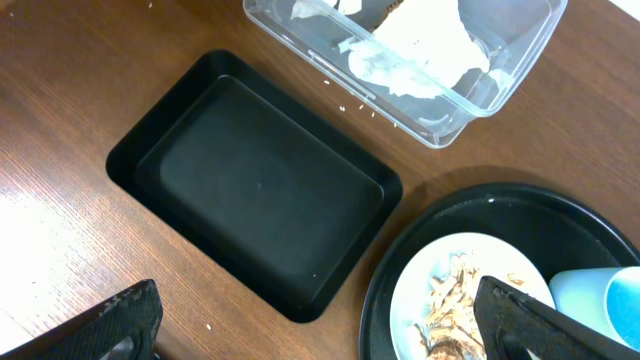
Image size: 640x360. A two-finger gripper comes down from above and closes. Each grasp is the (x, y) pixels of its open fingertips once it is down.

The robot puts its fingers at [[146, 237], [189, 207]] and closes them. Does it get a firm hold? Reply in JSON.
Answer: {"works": true}

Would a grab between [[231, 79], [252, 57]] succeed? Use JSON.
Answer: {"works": false, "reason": "off_balance"}

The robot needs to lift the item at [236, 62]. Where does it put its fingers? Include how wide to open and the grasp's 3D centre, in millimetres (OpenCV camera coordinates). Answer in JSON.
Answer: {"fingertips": [[292, 130], [313, 107]], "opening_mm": 39, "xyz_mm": [-21, -74, 393]}

